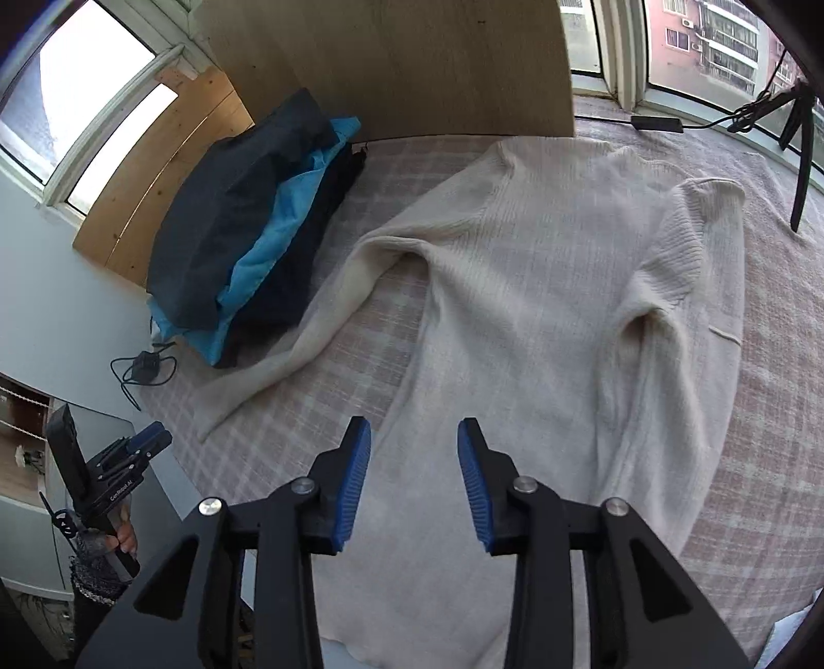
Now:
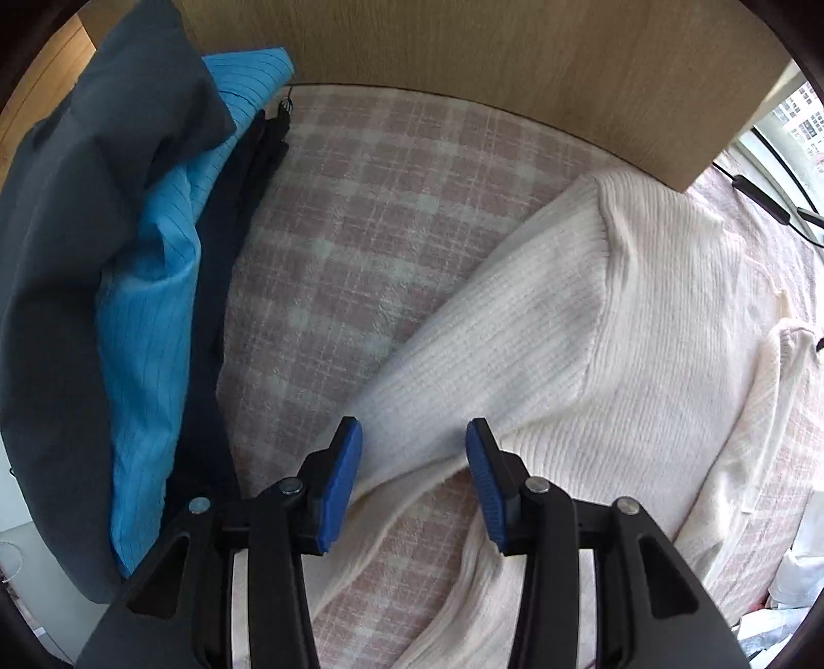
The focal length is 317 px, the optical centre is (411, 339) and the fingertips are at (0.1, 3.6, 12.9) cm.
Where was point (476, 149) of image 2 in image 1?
[448, 152]
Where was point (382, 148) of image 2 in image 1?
[403, 161]
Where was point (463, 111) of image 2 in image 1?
[444, 138]
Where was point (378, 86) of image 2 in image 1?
[403, 137]
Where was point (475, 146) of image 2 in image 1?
[447, 151]
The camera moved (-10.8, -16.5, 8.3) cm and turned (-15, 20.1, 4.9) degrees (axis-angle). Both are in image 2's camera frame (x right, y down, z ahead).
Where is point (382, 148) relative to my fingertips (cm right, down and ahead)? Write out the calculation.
In image 1: (403, 161)
Lens distortion: too large to triangulate
Depth ≈ 14.2 cm
Right of the camera ≈ -1.5 cm
Down from the camera ≈ -9.9 cm
From the fingertips = (right, down, depth) − fingertips = (-1.5, -9.9, 14.2) − (0.1, 3.6, 12.9) = (-1.6, -13.5, 1.3) cm
If I closed now, would that point be between the fingertips? no
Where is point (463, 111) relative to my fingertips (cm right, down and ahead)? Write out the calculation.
In image 1: (444, 138)
Lens distortion: noticeable, but triangulation still works here
With the camera's turn undone = (444, 138) rotated by (15, -20.1, -4.9) degrees = (297, -16)
Disparity in x = 297 − 463 = -166 px
Pixels from centre = 297 − 411 = -114 px
Depth = (focal length × move right − pixels from centre × move ahead) ÷ disparity = (317 × (-10.8) − (-114) × 8.3) ÷ (-166) = (-3423.6 − (-946.2)) ÷ (-166) = -2477.4 ÷ (-166) = 14.9 cm
Right of the camera ≈ 3.1 cm
Down from the camera ≈ -13.4 cm
From the fingertips = (right, down, depth) − fingertips = (3.1, -13.4, 14.9) − (0.1, 3.6, 12.9) = (3.0, -17.0, 2.0) cm
If I closed now, would that point be between the fingertips? no
